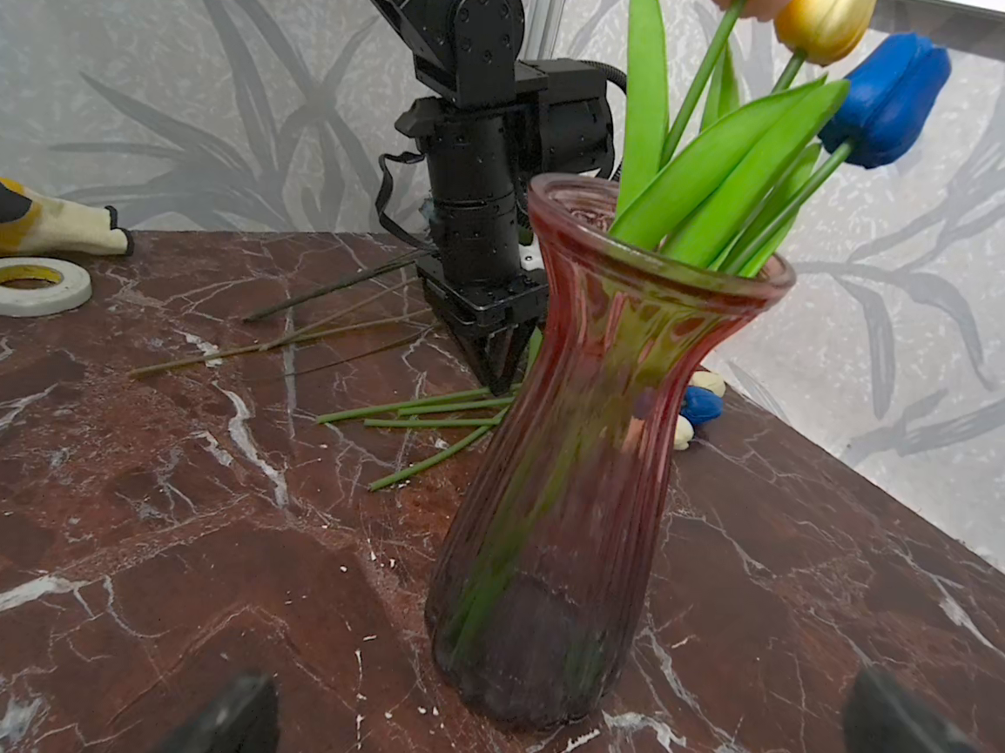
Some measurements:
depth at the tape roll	43.8 cm
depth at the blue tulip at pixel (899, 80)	20.6 cm
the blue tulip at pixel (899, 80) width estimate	3.1 cm
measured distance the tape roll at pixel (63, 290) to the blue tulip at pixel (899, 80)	54.2 cm
